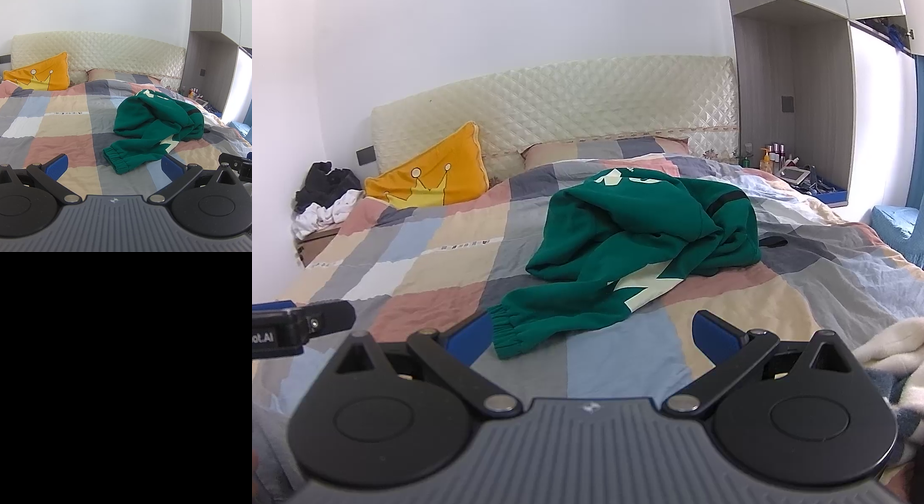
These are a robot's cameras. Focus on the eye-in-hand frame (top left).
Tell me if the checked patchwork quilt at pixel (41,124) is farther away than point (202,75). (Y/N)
N

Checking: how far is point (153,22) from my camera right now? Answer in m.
1.252 m

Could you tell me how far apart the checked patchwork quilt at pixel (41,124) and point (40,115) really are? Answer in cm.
9.6 cm

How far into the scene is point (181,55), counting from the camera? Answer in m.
1.448 m

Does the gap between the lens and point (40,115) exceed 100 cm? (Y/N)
N

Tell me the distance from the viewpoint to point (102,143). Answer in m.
0.570 m

